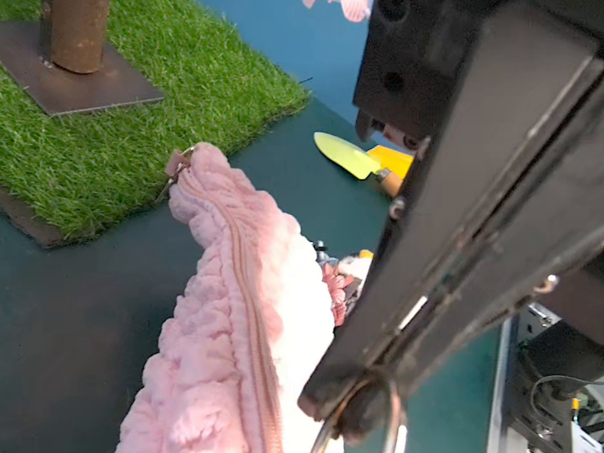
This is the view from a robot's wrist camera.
Of the point at (36, 214) and the point at (92, 98), the shallower in depth is the point at (36, 214).
The point at (58, 356) appears at a camera distance of 23 centimetres.
From where the picture was taken, the point at (127, 40) is about 49 centimetres away.
The Euclidean distance from the point at (67, 283) to the point at (599, 77) measures 28 centimetres.
